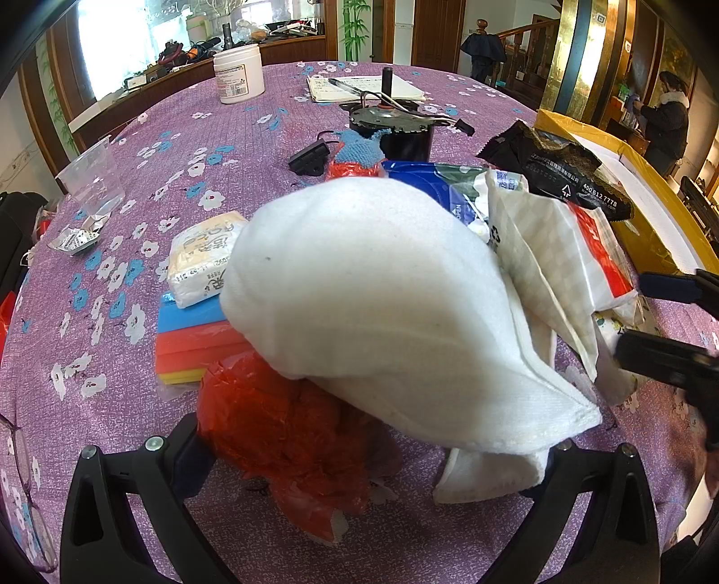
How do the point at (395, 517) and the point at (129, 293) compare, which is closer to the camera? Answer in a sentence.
Of the point at (395, 517) and the point at (129, 293), the shallower in depth is the point at (395, 517).
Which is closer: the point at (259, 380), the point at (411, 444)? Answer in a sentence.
Between the point at (259, 380) and the point at (411, 444), the one more in the foreground is the point at (259, 380).
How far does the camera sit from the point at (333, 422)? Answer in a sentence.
Seen from the camera, the point at (333, 422) lies at a depth of 7.5 cm.
